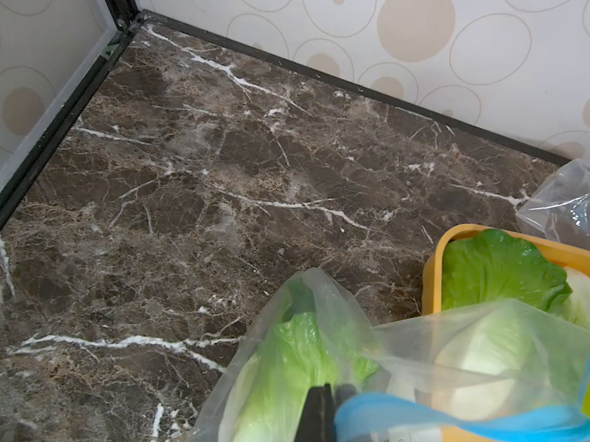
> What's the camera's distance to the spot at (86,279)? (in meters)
0.371 meters
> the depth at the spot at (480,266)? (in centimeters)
32.0 centimeters
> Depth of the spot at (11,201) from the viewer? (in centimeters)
40.7 centimeters
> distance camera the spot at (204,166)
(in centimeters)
43.1 centimeters
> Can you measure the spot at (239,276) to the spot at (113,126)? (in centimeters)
24.8 centimeters
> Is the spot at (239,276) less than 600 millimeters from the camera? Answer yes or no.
yes
